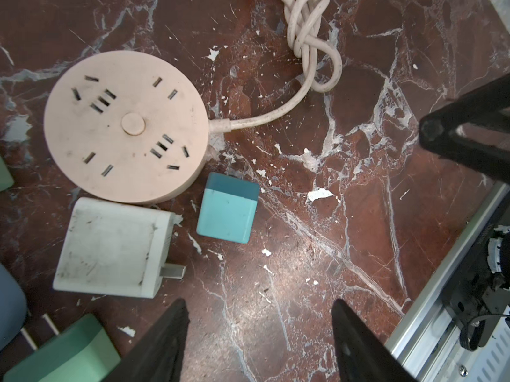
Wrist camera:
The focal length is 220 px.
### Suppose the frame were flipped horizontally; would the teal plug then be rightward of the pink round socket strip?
no

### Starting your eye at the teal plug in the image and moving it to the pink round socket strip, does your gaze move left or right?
left

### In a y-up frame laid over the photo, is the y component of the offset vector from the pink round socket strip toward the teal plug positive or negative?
negative

